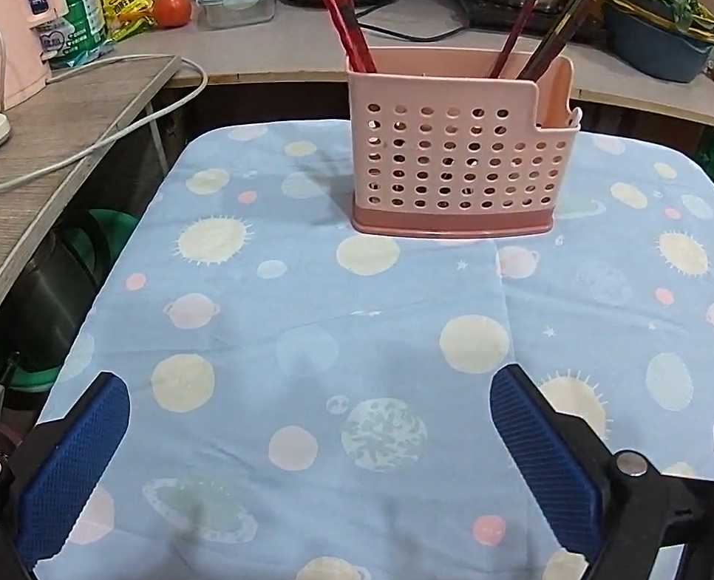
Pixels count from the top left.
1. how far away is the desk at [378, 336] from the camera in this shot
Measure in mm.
318
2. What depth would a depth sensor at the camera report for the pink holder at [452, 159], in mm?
329
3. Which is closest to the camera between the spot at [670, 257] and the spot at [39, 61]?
spot at [670, 257]
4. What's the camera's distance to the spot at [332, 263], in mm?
364
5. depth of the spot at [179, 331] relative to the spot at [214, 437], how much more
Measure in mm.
52
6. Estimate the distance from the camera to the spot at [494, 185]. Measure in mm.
345
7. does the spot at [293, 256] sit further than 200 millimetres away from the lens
yes
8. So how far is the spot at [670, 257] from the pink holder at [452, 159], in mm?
243
